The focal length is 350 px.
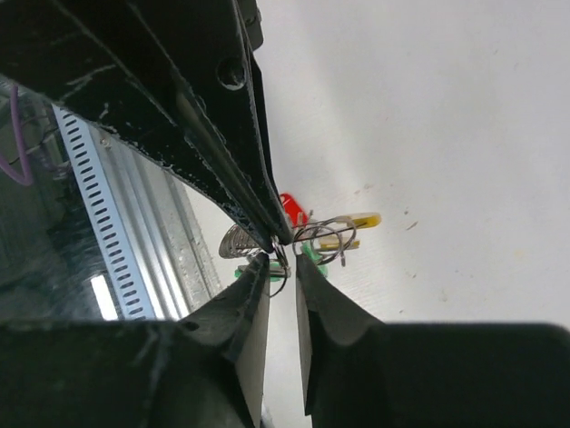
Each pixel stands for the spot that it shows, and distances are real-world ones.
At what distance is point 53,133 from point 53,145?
1.7 cm

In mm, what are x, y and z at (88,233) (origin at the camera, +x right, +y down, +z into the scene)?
(-245, 25, 438)

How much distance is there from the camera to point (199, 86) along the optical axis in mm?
92

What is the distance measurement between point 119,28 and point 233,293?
68 mm

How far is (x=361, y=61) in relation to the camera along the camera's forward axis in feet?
1.363

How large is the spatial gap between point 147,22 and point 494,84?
436 millimetres

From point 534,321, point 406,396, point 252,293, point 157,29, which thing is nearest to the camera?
point 406,396

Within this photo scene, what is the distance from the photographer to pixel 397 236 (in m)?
0.402

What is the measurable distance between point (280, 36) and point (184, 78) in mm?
382

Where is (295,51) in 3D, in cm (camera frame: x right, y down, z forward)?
(1.2, -19.5, 42.3)

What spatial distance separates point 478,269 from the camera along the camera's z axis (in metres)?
0.392

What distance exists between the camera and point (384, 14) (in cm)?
41.6

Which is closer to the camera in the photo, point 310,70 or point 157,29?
point 157,29

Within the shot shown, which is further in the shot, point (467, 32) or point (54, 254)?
point (54, 254)

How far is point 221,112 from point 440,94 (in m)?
0.379

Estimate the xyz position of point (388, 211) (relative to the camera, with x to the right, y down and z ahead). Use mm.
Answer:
(118, -3, 404)

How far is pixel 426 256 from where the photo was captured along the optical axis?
39.8 centimetres

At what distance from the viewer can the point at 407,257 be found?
1.312 ft

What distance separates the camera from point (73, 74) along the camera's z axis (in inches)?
3.02

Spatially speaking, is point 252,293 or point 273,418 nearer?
point 252,293

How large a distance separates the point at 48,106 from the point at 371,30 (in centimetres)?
41.6

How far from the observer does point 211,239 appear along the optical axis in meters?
0.419

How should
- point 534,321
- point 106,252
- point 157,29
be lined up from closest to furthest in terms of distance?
1. point 157,29
2. point 534,321
3. point 106,252
